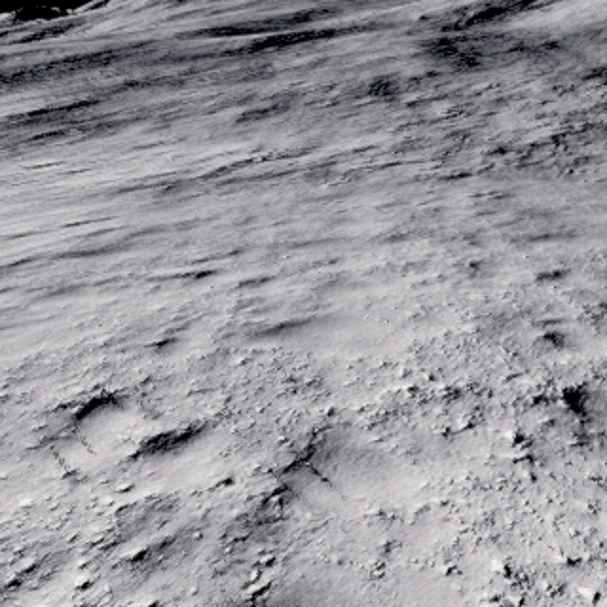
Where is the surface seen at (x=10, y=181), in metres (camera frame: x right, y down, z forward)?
(-11.17, -4.71, 22.10)

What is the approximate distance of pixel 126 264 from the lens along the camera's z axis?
1039cm

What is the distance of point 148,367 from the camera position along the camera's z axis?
629 centimetres

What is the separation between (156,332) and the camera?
717 centimetres

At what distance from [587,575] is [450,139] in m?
20.4

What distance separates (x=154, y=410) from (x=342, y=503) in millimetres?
2055

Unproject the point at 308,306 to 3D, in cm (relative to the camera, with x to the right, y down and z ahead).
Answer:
(4, -2, 776)

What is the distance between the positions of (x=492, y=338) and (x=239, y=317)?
2909 mm

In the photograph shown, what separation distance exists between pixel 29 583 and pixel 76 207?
46.7 ft

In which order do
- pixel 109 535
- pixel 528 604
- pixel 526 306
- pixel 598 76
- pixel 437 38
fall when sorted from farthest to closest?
pixel 437 38, pixel 598 76, pixel 526 306, pixel 109 535, pixel 528 604

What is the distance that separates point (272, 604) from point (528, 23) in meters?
59.9

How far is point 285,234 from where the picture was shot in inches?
465

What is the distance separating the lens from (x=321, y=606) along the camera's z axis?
3381mm

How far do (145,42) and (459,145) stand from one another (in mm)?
62817

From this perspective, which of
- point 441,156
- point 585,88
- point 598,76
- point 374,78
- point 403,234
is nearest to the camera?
point 403,234

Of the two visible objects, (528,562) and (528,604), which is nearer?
(528,604)

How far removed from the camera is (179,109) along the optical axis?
1404 inches

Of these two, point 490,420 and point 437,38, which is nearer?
point 490,420

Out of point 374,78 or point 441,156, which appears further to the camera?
point 374,78

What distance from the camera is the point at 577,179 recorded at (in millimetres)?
15785

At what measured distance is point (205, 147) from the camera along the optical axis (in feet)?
82.7

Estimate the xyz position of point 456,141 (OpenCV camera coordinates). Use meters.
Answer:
(5.50, -5.97, 21.62)

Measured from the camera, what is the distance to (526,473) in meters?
4.30
